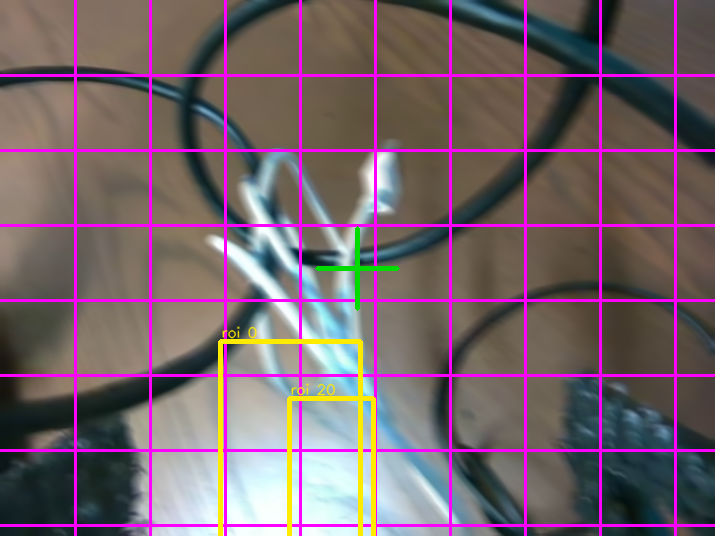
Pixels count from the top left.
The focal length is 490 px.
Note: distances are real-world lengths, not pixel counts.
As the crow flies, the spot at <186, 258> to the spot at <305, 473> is 176 mm.
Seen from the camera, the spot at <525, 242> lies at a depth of 277 mm.
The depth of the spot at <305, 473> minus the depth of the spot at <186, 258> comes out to -83 mm.
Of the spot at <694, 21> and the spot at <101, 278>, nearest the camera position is the spot at <694, 21>.
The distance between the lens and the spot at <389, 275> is 295 mm.
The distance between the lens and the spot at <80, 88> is 474 mm.
